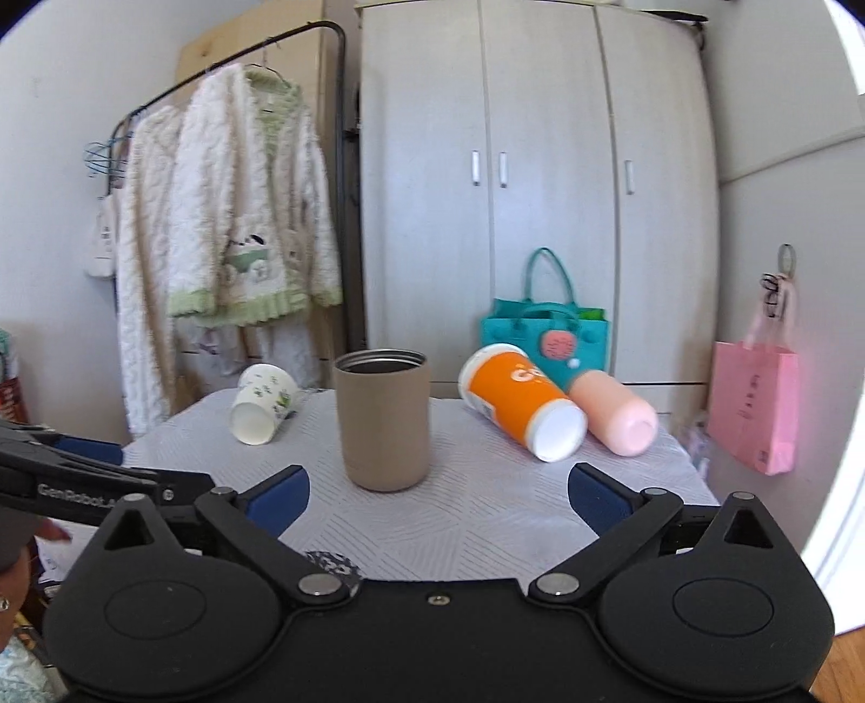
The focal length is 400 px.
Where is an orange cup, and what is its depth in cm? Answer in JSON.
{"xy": [518, 408], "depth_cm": 36.9}
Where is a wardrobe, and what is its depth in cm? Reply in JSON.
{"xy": [540, 189], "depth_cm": 95.8}
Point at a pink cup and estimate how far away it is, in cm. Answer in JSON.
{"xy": [613, 413], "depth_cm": 35.1}
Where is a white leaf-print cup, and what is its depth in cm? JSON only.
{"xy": [262, 403], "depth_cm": 38.0}
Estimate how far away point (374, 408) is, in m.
0.289
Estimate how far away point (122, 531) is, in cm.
6.0
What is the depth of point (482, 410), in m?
0.428
